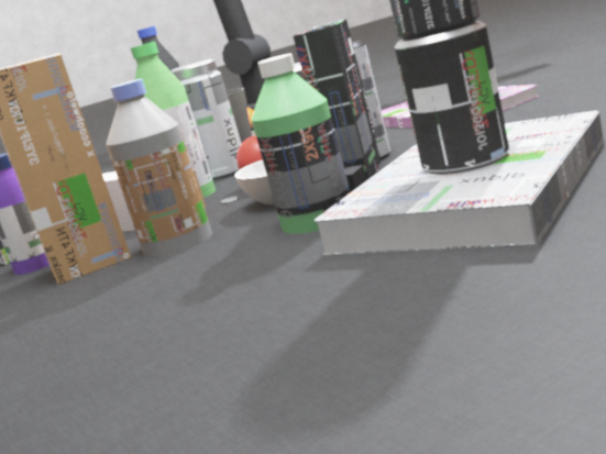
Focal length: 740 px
i need the depth for the spot at (381, 312)
Tell me briefly.

Somewhere near 45 cm.

i need the depth for the box at (341, 90)
Tell me briefly.

Somewhere near 72 cm.

i need the depth for the can at (453, 100)
Tell me briefly.

Somewhere near 57 cm.

i need the depth for the spot at (522, 349)
Tell me briefly.

Somewhere near 36 cm.

i need the depth for the bottle at (155, 175)
Tell me briefly.

Somewhere near 68 cm.

